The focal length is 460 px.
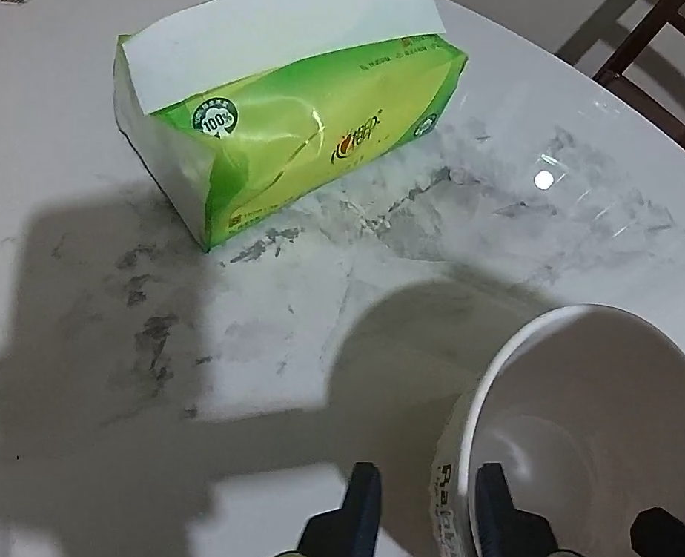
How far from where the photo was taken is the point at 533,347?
0.431ft

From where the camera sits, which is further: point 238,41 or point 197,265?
point 197,265

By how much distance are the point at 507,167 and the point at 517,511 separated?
0.20 m

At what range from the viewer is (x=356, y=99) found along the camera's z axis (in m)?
0.17

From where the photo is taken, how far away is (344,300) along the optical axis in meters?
0.18

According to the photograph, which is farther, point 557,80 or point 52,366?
point 557,80

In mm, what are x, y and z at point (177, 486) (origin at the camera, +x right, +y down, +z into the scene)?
(-60, 67, 138)

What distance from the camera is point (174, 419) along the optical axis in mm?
149

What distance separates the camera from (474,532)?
0.295ft

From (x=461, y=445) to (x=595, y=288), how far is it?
157 mm

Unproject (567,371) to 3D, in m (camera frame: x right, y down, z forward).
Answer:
(0.081, 0.032, 0.148)

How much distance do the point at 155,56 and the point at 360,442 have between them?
15.3cm

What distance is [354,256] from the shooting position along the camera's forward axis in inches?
7.57

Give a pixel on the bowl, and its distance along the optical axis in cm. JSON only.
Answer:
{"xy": [604, 420], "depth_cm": 15.0}

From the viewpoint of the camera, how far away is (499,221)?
0.22 meters

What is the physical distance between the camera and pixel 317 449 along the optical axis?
0.15 m

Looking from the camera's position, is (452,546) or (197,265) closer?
(452,546)

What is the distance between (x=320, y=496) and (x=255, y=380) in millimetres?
47
